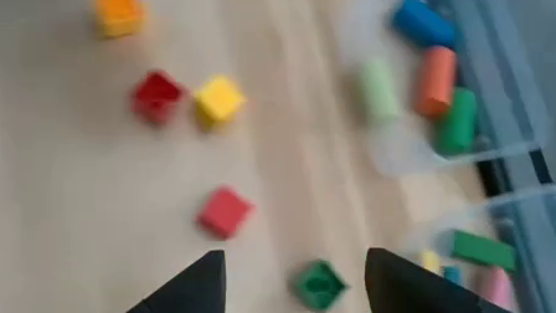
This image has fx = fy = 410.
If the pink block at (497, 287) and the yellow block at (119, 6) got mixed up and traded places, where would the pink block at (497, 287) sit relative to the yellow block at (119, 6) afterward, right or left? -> left
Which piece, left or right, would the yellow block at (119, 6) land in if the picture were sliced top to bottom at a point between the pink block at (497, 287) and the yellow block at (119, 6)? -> left
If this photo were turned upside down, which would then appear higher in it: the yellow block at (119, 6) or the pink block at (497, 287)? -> the pink block
